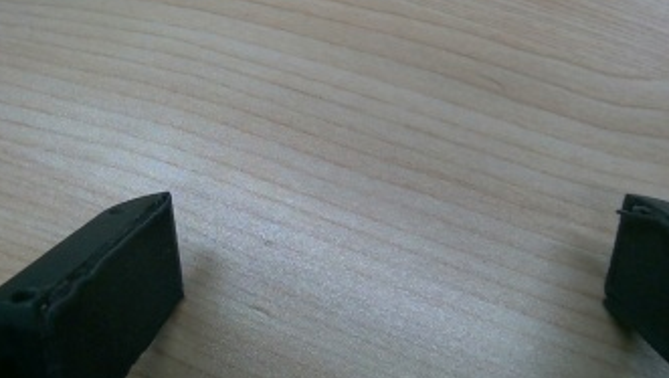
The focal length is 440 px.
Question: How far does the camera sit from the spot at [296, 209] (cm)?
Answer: 10.5 centimeters

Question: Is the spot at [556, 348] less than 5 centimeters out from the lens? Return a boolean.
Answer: False

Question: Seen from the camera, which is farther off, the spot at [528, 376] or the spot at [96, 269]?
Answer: The spot at [528, 376]

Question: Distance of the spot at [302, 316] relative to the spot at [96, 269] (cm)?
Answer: 4.5 centimeters

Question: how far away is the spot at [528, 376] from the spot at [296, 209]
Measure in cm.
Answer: 6.1 centimeters

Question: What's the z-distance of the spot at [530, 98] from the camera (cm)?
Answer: 11.7 centimeters

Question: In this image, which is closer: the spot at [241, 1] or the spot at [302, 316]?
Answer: The spot at [302, 316]

